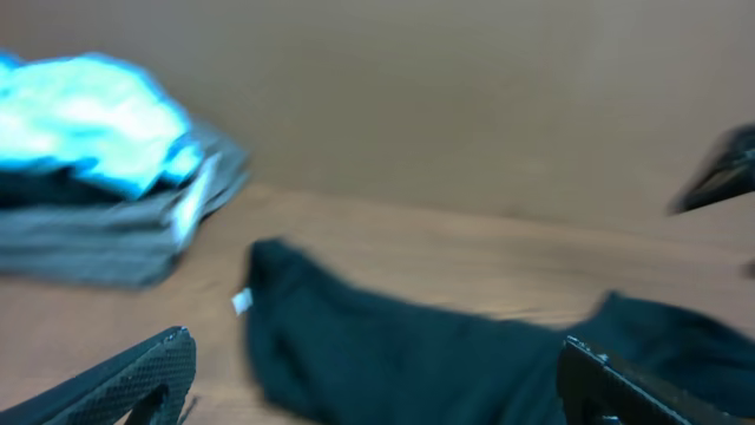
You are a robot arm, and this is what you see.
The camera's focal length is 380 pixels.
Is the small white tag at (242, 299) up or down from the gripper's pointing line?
Down
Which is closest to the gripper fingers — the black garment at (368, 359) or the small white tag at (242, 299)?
The black garment
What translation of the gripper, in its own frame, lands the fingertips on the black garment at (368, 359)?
0.3 inches left, 6.9 inches down, 6.3 inches forward
